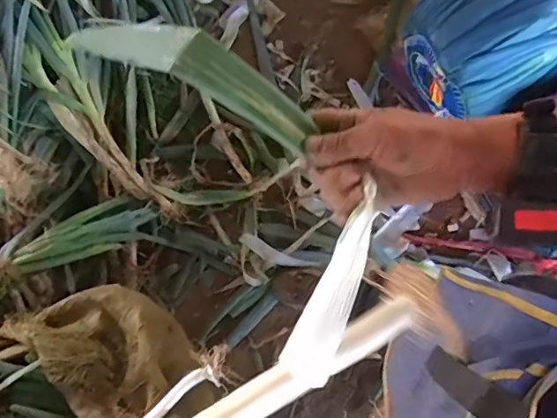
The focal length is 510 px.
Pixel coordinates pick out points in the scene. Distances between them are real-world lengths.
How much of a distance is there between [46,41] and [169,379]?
0.825 meters

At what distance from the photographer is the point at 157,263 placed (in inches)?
48.42

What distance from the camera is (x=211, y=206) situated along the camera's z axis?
1240mm

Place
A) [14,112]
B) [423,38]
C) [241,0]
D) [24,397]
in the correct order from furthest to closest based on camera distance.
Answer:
[241,0] → [14,112] → [423,38] → [24,397]

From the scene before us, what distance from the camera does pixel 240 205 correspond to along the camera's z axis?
48.30 inches

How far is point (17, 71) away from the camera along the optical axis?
114.7 cm

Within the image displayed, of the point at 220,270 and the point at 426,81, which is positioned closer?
the point at 426,81

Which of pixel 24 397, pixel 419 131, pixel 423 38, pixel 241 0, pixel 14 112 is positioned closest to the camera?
pixel 419 131

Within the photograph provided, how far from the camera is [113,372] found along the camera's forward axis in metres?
0.939

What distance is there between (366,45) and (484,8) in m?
0.500

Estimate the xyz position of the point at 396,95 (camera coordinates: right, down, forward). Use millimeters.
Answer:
(315, -303, 1353)

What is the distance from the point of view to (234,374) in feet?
3.734

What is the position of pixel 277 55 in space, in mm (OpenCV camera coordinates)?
(-4, -423, 1398)

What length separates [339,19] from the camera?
4.676 ft

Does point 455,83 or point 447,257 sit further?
point 447,257

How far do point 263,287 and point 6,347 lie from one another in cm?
55.0

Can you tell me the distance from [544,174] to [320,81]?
3.469 feet

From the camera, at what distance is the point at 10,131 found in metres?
1.127

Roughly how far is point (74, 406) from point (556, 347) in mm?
801

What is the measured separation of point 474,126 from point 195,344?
0.751 meters

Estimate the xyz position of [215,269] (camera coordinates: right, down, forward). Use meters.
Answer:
(-0.153, 0.147, 1.226)

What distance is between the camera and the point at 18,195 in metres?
1.047

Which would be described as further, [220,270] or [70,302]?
[220,270]
